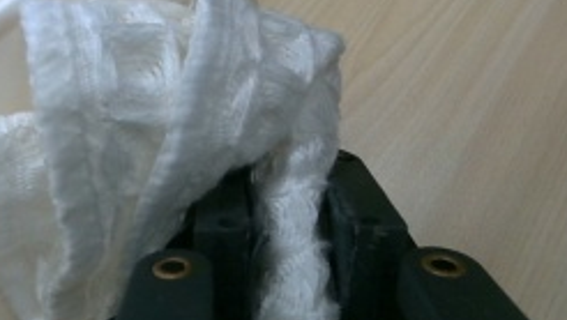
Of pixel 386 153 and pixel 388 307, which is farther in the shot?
pixel 386 153

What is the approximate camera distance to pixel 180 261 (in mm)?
72

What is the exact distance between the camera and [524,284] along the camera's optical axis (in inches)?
7.11

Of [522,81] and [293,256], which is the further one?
[522,81]

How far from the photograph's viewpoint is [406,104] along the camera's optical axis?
9.06 inches

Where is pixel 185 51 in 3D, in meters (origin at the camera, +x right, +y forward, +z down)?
(-0.016, 0.080, -0.018)

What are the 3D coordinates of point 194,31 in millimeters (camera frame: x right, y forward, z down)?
(-14, 78, -21)

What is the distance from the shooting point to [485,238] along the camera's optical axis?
0.192 metres

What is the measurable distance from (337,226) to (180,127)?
31 mm

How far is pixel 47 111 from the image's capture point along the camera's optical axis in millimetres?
70

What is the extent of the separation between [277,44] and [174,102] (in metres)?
0.023

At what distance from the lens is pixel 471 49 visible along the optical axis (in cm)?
24.1

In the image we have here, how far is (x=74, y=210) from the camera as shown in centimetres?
7.5

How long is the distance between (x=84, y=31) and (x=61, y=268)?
40mm

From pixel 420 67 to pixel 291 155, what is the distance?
0.167m

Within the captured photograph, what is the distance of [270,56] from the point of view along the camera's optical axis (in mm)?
87

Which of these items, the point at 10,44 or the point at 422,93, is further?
the point at 422,93

